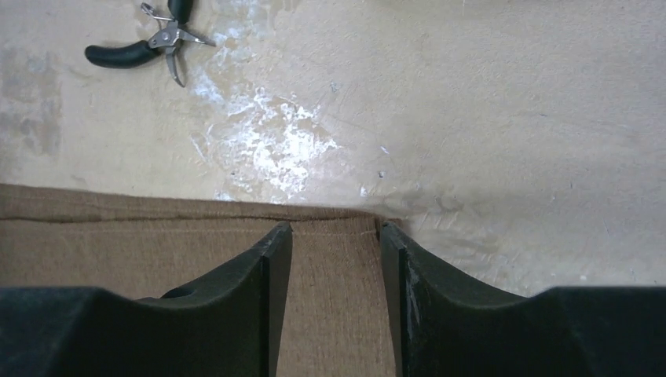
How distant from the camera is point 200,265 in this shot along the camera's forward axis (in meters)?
0.234

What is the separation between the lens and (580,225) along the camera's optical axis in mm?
153

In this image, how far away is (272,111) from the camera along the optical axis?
0.198 m

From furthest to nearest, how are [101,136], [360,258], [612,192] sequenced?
[101,136], [360,258], [612,192]

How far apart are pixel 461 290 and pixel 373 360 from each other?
14.6 centimetres

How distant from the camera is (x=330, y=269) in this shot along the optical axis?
0.200 metres

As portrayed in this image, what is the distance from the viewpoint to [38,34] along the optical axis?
25.6cm

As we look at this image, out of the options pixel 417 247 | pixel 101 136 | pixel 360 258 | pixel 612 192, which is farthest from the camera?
pixel 101 136

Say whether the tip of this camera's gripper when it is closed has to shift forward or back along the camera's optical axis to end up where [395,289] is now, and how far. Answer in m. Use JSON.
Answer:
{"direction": "back", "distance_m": 0.039}

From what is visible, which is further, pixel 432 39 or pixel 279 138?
pixel 279 138

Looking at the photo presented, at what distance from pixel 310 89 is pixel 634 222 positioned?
0.544 feet

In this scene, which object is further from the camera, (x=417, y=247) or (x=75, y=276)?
(x=75, y=276)

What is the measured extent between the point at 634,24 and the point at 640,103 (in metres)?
0.032

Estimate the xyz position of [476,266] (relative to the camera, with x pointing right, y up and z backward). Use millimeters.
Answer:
(69, -37, -172)

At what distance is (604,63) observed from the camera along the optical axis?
0.142m

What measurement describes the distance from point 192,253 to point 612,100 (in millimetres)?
250

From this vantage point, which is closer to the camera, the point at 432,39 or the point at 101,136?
the point at 432,39

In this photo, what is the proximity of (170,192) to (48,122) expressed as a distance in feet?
0.432

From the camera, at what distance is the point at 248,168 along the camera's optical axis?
210 millimetres

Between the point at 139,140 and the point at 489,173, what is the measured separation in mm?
226

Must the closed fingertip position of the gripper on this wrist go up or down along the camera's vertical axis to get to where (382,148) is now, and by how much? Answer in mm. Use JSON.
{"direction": "up", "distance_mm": 39}

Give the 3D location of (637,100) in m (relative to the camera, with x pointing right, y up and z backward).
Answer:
(0.124, 0.039, -0.140)

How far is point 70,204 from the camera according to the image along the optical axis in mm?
273

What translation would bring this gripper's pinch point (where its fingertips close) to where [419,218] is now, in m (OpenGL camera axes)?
(0.044, 0.002, -0.028)

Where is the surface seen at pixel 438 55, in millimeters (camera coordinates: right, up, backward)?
(48, 67, -164)

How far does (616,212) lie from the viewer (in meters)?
0.148

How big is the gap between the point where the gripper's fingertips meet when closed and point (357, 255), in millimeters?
49
